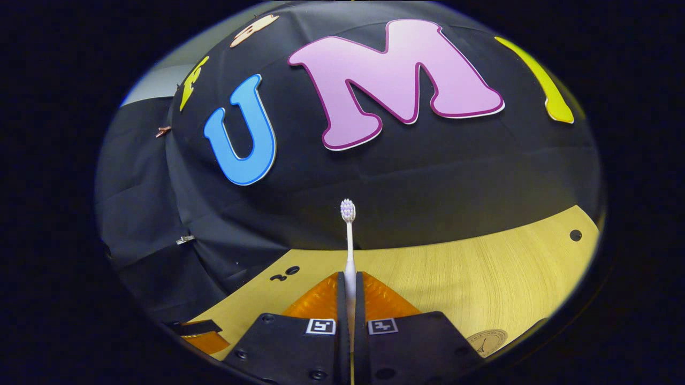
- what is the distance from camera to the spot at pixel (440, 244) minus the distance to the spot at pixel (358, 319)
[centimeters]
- 30.3 cm
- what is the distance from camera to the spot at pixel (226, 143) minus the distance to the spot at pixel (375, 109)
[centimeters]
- 12.8 cm
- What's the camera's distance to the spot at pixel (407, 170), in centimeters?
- 30.5 cm
